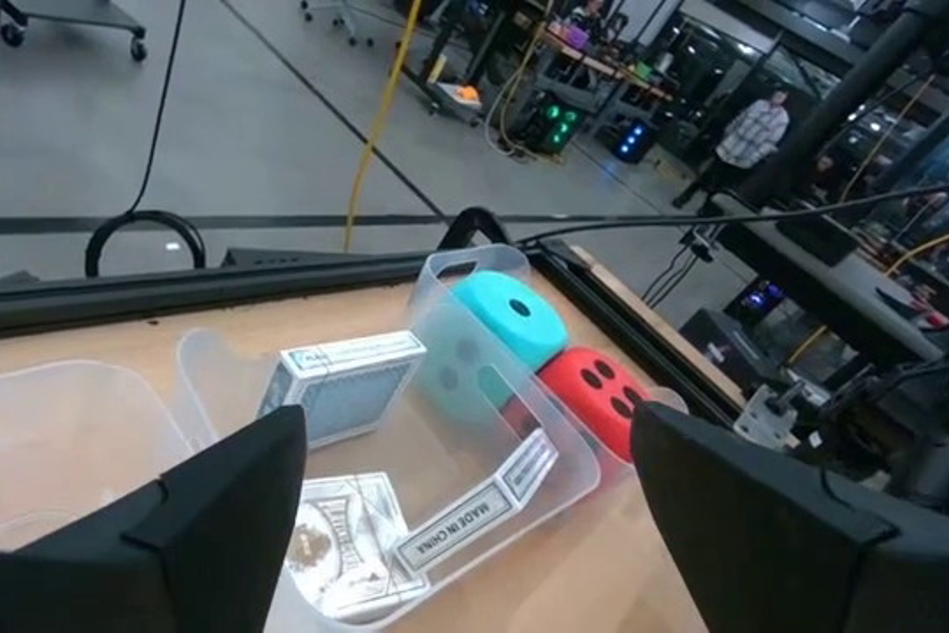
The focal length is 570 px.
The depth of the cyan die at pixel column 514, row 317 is thirty-eight centimetres.
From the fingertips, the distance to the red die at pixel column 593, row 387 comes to twenty-seven centimetres.
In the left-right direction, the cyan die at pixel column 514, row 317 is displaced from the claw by six centimetres to the right.
